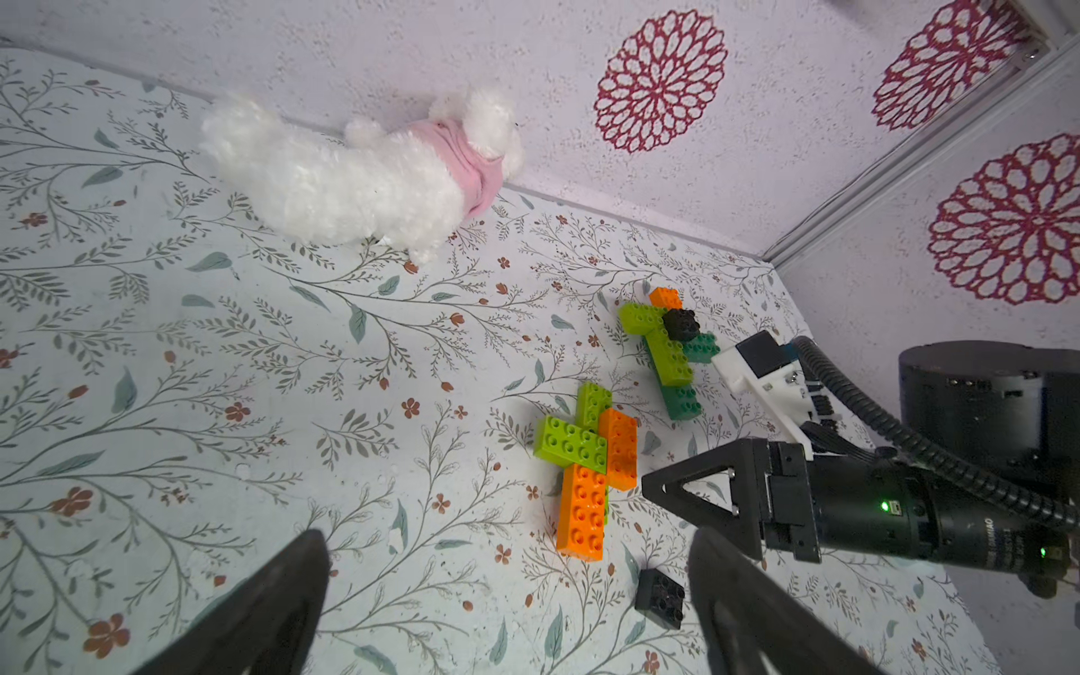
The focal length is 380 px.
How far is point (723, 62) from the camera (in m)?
0.488
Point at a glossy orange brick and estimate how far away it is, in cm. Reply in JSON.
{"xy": [665, 296], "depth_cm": 50.3}
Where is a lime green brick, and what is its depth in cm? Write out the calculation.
Location: (567, 444)
Opposite edges: (536, 434), (606, 460)
Span in pixels = sqrt((606 - 536)**2 + (460 - 434)**2) = 75 px
Actual span ~ 6.9 cm
Distance from the camera = focal length * actual span / span in pixels = 380 * 6.9 / 75 = 35.0 cm
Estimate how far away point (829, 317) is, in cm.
72.4
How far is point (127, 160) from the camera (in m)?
0.346
